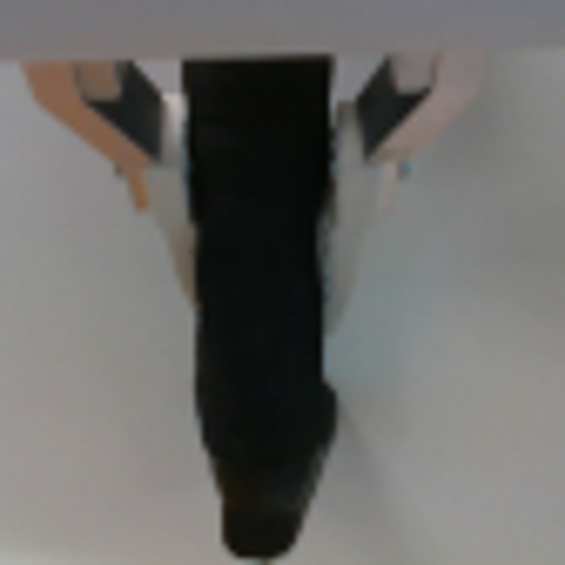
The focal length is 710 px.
| the spot at [23, 353] observed depth (centimetres) | 24.9 |
| the spot at [16, 191] → the spot at [359, 454] length (centimetres) | 14.9 |
| the spot at [30, 184] depth estimate (centimetres) | 23.8 |
